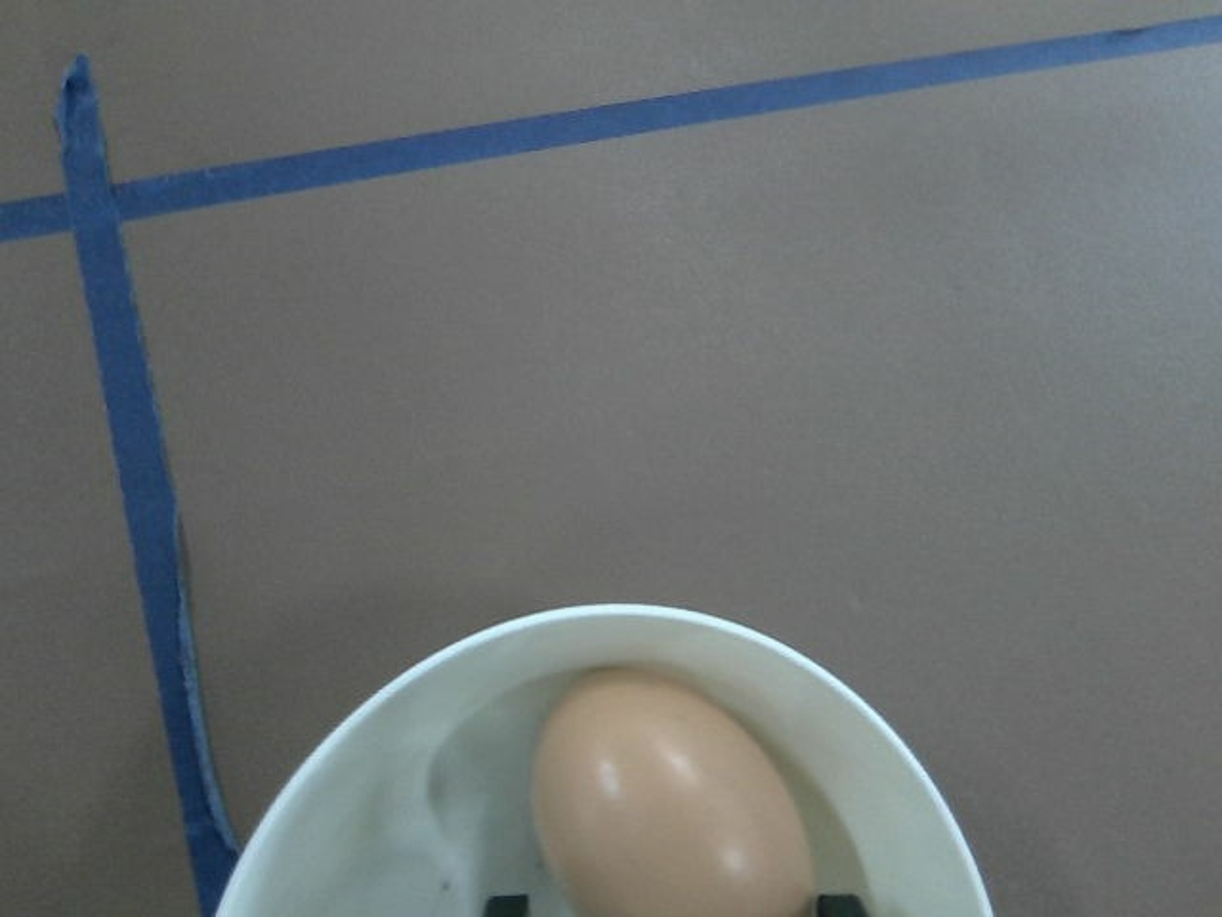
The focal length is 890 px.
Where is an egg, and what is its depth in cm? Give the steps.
Pixel: (669, 803)
Edges: (533, 792), (787, 792)
Size in the image = 787 − 533 = 254 px
Physical size ≈ 4.5 cm
Depth = focal length × physical size ÷ size in the image = 890 × 4.5 ÷ 254 = 15.8 cm
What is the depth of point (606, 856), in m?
0.15
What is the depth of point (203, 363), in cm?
19.2
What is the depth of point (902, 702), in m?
0.20
